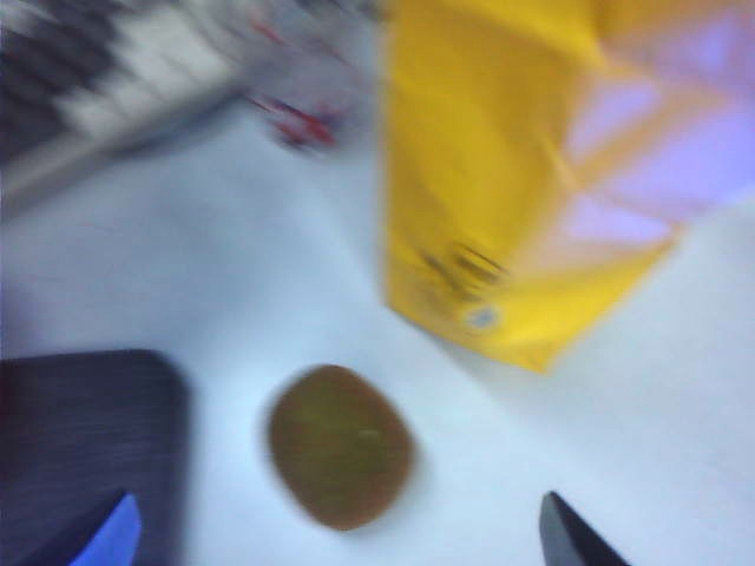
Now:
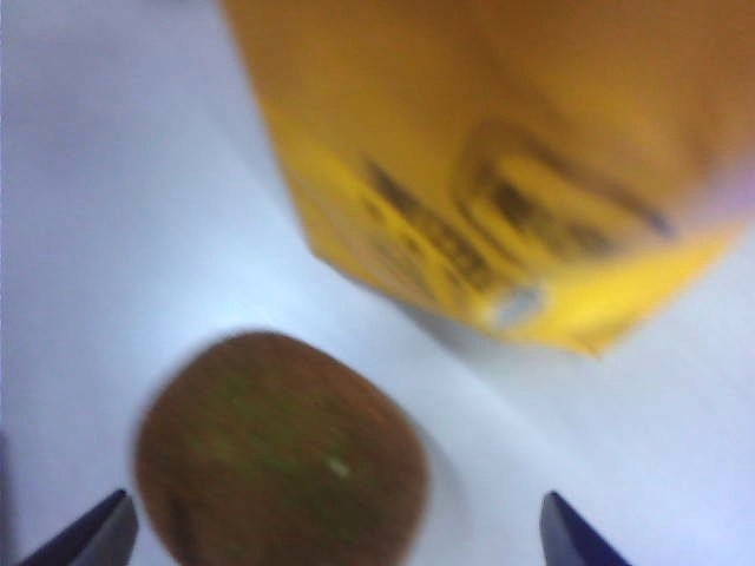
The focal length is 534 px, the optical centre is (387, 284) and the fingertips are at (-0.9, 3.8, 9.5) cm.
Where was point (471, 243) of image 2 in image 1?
[455, 280]
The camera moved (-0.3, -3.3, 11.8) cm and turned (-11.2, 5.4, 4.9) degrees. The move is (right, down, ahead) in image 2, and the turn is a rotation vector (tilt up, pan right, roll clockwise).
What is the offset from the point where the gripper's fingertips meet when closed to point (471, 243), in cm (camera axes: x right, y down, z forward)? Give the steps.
Same point in image 1: (455, 280)
Lens distortion: too large to triangulate
Depth by eye ≈ 7.5 cm
Right of the camera = (x − centre x) × depth ÷ focal length = (471 − 387) × 7.5 ÷ 534 = 1.2 cm
Down from the camera = (y − centre y) × depth ÷ focal length = (243 − 284) × 7.5 ÷ 534 = -0.6 cm
Offset = (right, down, depth) − fingertips = (1.2, -0.6, 7.5) − (-0.9, 3.8, 9.5) = (2.1, -4.4, -2.0) cm
Between the fingers? no
